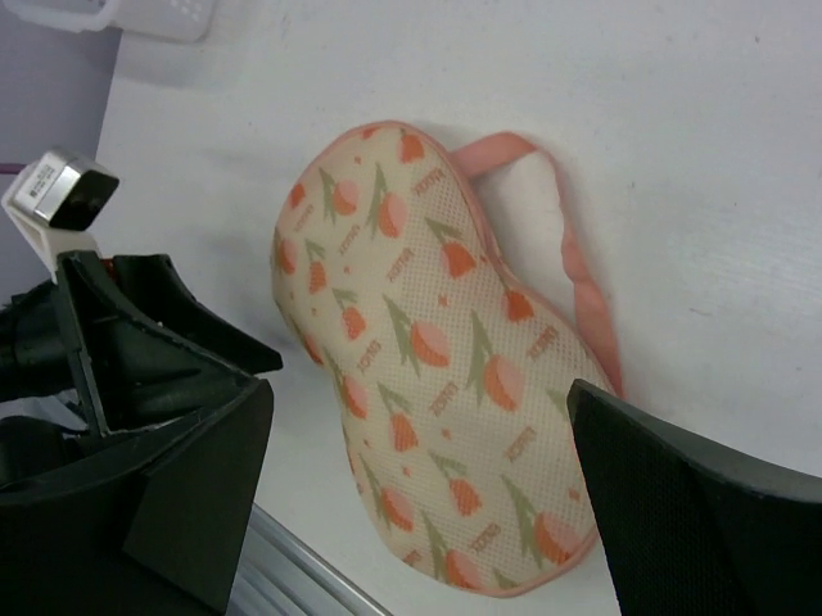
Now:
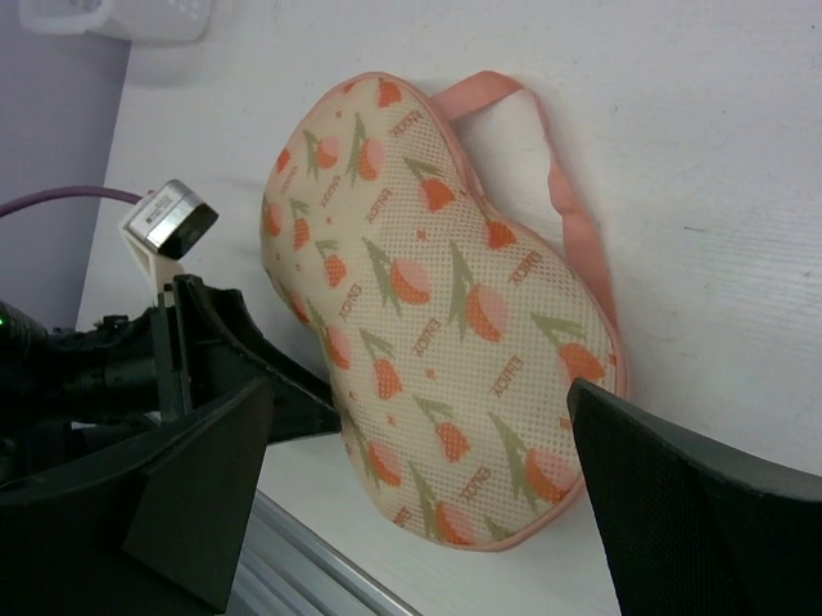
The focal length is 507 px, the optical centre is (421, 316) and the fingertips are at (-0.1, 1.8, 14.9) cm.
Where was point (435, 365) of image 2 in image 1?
[451, 426]
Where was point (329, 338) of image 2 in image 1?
[346, 387]
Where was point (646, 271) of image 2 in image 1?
[652, 346]
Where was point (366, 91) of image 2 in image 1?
[388, 141]
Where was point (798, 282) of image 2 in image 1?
[790, 375]
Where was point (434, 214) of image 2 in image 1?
[456, 281]
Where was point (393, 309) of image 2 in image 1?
[412, 369]
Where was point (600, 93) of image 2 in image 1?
[618, 167]
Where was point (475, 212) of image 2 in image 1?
[495, 280]
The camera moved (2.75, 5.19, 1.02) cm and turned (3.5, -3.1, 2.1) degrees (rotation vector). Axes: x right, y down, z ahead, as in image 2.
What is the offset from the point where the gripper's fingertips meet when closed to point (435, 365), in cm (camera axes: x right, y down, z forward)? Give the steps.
Same point in image 1: (451, 426)
Lens distortion: small
With the camera's turn undone = (451, 426) rotated by (-3.5, 3.1, -2.1) degrees = (484, 458)
Disparity in y = 458 - 365 = 93 px
Pixels from centre = 458 - 316 = 142 px
Depth = (focal length · move down - pixels from centre · move ahead) / disparity = (507 · 5.19 - 142 · 1.02) / 93 = (2631.33 - 144.84) / 93 = 2486.49 / 93 = 26.7 cm
Right of the camera = (x - centre x) · depth / focal length = (435 - 421) · 26.7 / 507 = 0.7 cm
Down from the camera = (y - centre y) · depth / focal length = (365 - 316) · 26.7 / 507 = 2.6 cm
Offset = (right, down, depth) - fingertips = (0.7, 2.6, 26.7) - (-0.1, 1.8, 14.9) = (0.8, 0.8, 11.8) cm
If I closed now, would that point be between the fingertips? no
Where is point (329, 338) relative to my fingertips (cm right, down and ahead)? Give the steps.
Same point in image 1: (346, 387)
Lens distortion: small
With the camera's turn undone = (346, 387) rotated by (-3.5, 3.1, -2.1) degrees = (376, 421)
Disparity in y = 421 - 338 = 83 px
Pixels from centre = 421 - 316 = 105 px
Depth = (focal length · move down - pixels from centre · move ahead) / disparity = (507 · 5.19 - 105 · 1.02) / 83 = (2631.33 - 107.1) / 83 = 2524.23 / 83 = 30.4 cm
Right of the camera = (x - centre x) · depth / focal length = (329 - 421) · 30.4 / 507 = -5.5 cm
Down from the camera = (y - centre y) · depth / focal length = (338 - 316) · 30.4 / 507 = 1.3 cm
Offset = (right, down, depth) - fingertips = (-5.5, 1.3, 30.4) - (-0.1, 1.8, 14.9) = (-5.4, -0.5, 15.5) cm
If I closed now, would that point be between the fingertips? no
